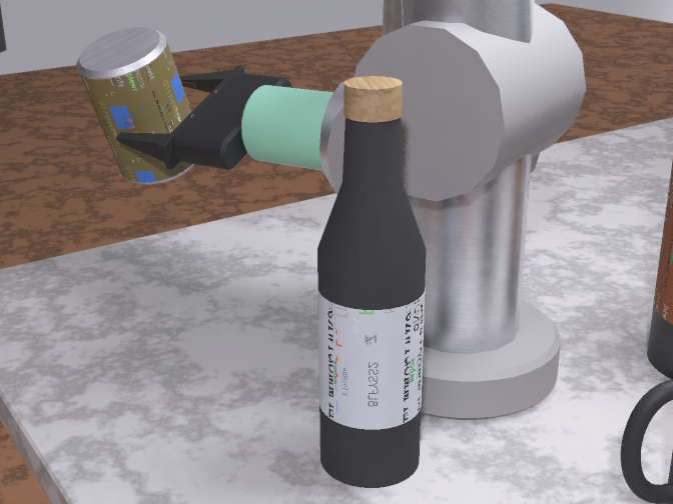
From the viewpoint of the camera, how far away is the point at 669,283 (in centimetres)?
66.3

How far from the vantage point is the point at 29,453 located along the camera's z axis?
618 millimetres

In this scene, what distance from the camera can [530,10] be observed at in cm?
57.8

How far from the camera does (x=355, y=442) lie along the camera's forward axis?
55.4cm

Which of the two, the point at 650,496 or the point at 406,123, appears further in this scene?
the point at 406,123

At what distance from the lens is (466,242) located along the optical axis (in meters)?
0.610

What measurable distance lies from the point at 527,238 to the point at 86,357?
428 mm

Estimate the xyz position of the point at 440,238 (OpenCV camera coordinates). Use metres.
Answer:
(0.065, -0.009, 0.614)

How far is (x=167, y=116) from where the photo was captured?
2.524 feet

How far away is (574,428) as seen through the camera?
0.621 meters

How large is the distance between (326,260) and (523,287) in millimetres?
336

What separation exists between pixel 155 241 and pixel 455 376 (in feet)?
1.303

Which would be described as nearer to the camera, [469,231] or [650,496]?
[650,496]

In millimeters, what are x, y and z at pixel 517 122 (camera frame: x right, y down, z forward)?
(102, -74, 554)

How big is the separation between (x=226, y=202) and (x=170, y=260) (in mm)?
2101

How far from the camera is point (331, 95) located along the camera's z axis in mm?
693

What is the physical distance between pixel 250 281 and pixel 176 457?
26.0 cm

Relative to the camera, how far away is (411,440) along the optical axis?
1.851 ft

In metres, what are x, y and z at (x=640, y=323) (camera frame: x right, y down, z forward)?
(0.234, 0.055, 0.755)

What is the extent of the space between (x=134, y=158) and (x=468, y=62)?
339mm
